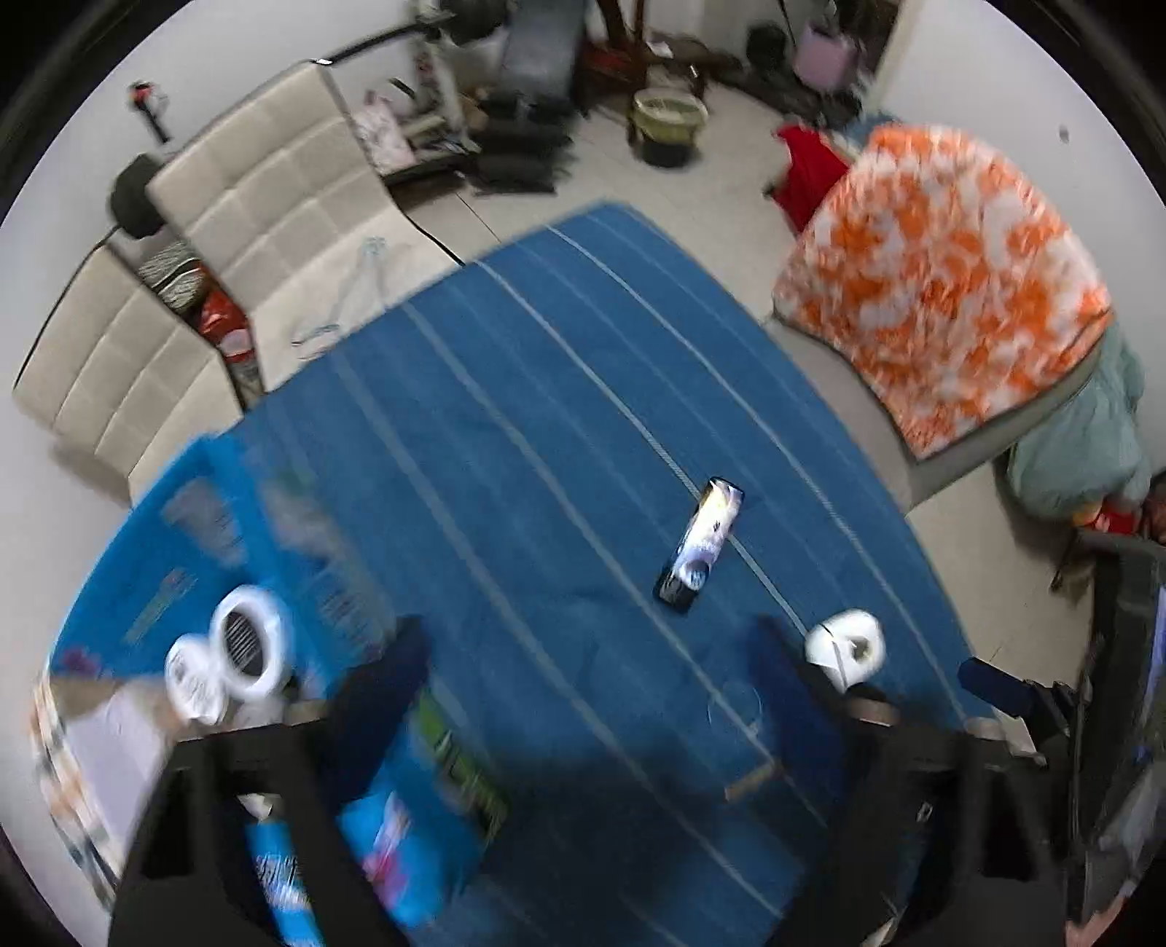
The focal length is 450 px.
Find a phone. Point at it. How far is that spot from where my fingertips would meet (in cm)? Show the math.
Where the fingertips would meet: pixel (585, 610), depth ≈ 13.1 cm
Phone: pixel (682, 580), depth ≈ 25.1 cm
Forward = object depth - fingertip depth = 25.1 - 13.1 = 12.0 cm
Right of the fingertips ≈ 5.6 cm
Down from the fingertips ≈ 1.5 cm
Straight-line distance = √(forward² + right² + down²) = √(12.0² + 5.6² + 1.5²) = 13.3 cm
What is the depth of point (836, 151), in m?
0.931
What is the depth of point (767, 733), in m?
0.232
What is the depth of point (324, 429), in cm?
28.8
